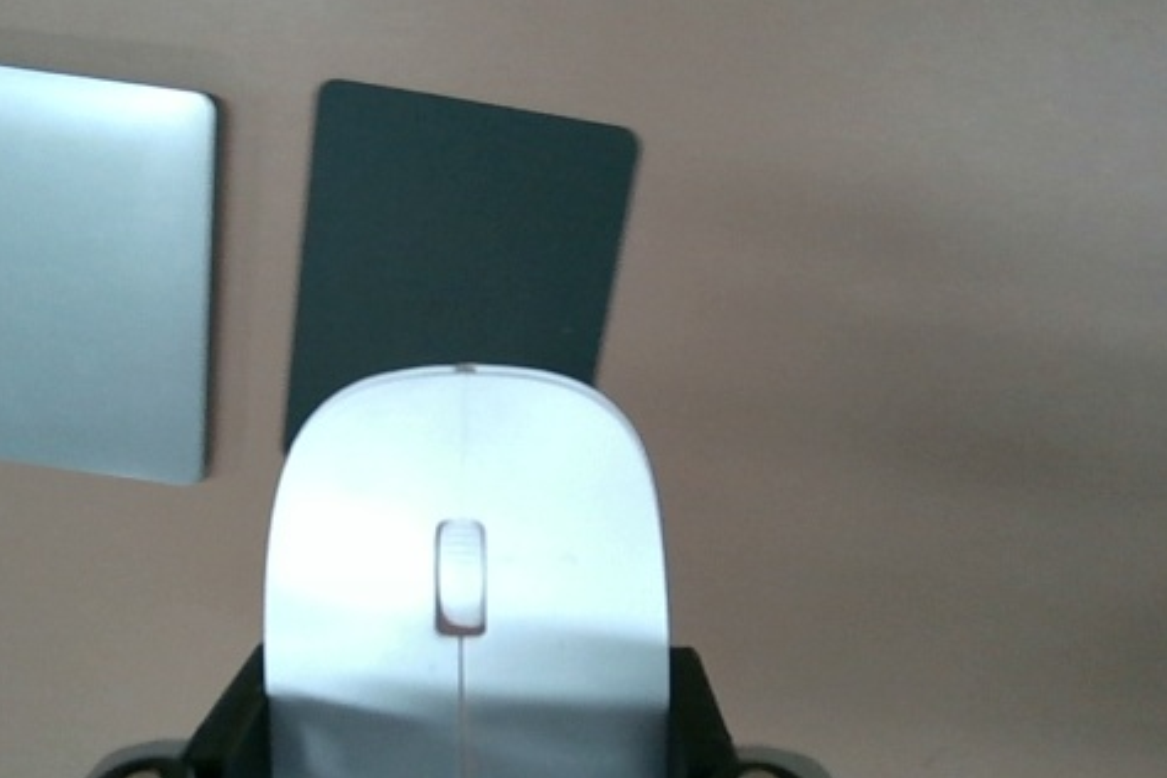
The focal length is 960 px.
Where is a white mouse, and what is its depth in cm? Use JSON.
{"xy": [471, 597], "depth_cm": 13.4}
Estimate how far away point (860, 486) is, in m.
0.524
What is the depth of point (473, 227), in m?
0.488
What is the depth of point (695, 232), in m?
0.487
